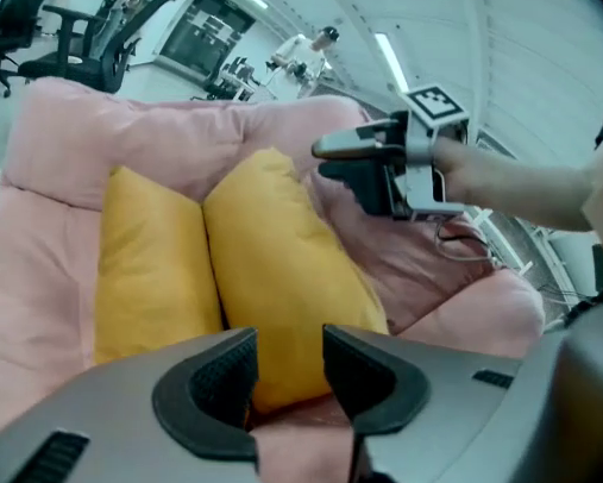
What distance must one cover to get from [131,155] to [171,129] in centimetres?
7.6

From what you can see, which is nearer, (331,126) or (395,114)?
(395,114)

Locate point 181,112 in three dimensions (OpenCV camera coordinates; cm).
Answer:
(-20.0, -22.1, 22.6)

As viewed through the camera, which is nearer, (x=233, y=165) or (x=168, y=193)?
(x=168, y=193)

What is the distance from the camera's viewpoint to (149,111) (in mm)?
189

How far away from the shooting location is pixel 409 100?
0.158 meters

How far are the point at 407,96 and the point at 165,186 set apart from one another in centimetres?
35.9

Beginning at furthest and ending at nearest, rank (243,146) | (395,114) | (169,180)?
(243,146) > (169,180) > (395,114)

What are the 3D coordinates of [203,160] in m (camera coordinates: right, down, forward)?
(-0.167, -0.143, 0.269)

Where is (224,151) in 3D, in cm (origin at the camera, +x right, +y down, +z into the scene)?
(-14.0, -16.6, 29.1)

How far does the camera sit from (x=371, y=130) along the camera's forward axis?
181 millimetres

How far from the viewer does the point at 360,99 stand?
12.847 feet

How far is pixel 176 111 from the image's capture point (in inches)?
8.69

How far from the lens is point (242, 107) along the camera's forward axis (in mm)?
290

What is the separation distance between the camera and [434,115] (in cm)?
14.6

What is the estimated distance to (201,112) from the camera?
24.9 cm

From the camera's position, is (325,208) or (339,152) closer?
(339,152)

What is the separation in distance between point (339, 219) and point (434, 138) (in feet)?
0.654

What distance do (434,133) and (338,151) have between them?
0.354 ft

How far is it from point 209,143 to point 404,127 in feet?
0.975

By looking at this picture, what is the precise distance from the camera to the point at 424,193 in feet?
0.527

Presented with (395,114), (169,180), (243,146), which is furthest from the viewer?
(243,146)

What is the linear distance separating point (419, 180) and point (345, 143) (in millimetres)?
90
